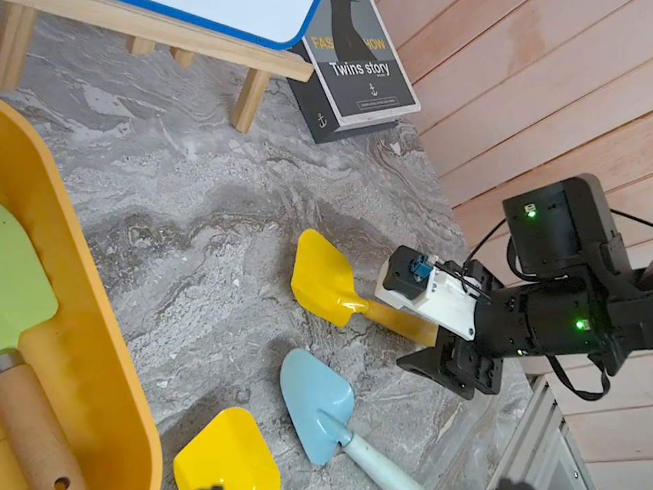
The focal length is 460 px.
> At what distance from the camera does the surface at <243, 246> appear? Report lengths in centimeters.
Around 40.1cm.
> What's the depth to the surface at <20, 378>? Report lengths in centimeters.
Somewhere near 25.5cm.
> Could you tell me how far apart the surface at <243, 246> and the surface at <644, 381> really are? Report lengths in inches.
Just about 22.8in.
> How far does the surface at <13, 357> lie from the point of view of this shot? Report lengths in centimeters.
I'd say 25.9cm.
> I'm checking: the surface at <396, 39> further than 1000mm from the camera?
No
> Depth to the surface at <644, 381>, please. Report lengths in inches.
That's 23.8in.
